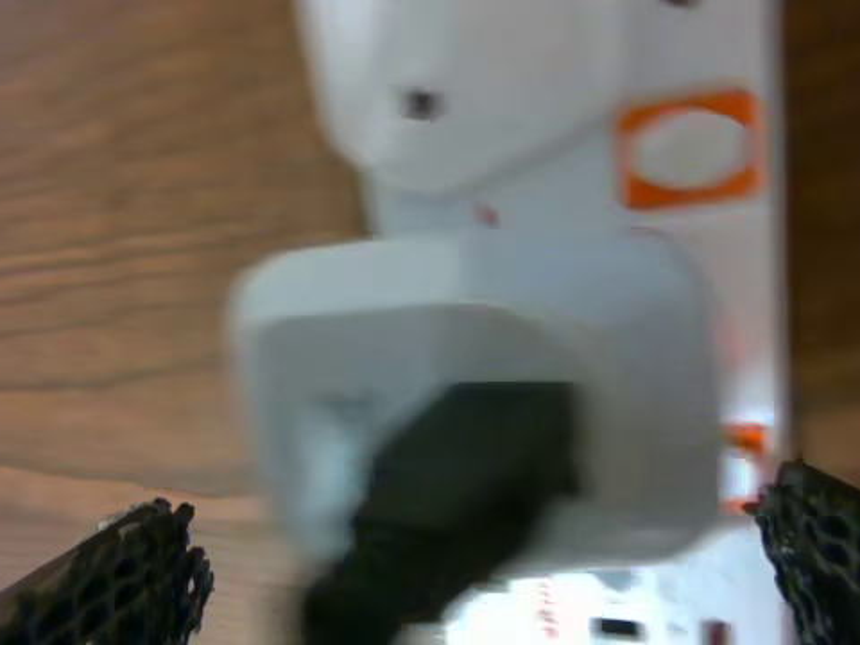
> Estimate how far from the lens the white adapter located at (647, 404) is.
about 2.6 in
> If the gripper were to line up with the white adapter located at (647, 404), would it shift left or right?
right
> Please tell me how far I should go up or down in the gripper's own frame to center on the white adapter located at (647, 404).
up 1.4 in
